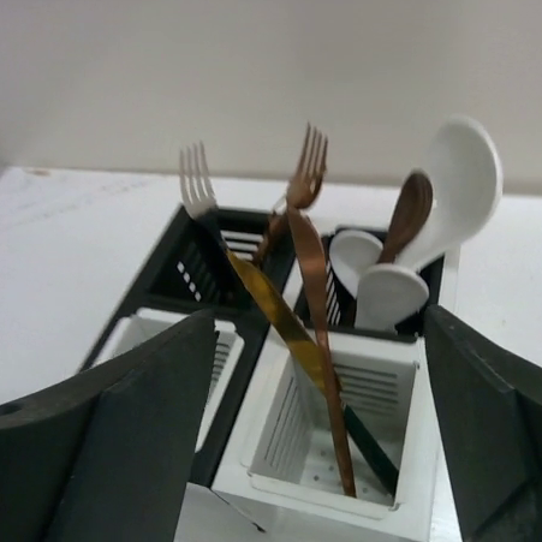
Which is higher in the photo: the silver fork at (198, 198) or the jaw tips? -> the silver fork at (198, 198)
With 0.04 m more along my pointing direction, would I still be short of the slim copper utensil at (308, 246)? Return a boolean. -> true
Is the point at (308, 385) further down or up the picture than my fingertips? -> down
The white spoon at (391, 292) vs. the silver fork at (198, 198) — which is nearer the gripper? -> the white spoon
